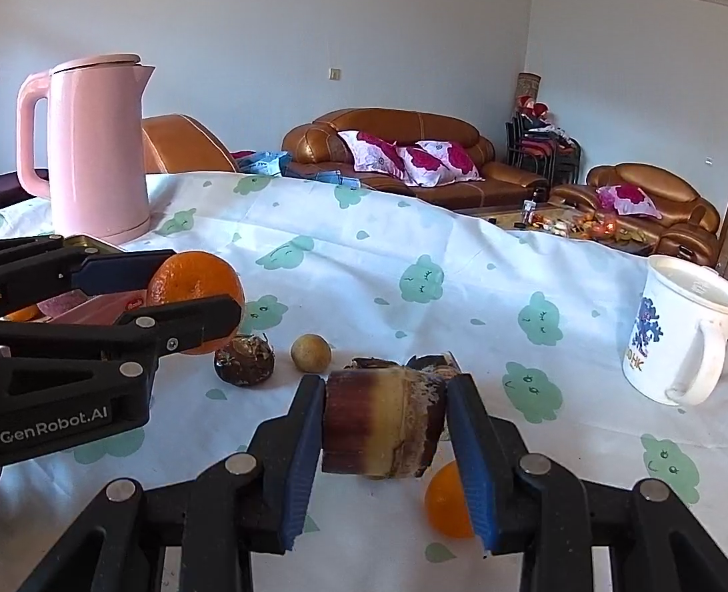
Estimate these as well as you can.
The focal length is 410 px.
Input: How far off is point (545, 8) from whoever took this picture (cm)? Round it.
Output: About 345 cm.
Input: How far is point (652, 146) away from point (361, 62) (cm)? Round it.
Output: Around 286 cm.
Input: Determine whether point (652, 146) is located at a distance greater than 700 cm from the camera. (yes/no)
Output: no
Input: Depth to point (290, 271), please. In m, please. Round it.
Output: Roughly 0.40 m.
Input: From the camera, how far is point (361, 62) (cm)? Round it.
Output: Approximately 280 cm.
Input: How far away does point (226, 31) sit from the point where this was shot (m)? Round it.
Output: About 2.13 m from the camera.
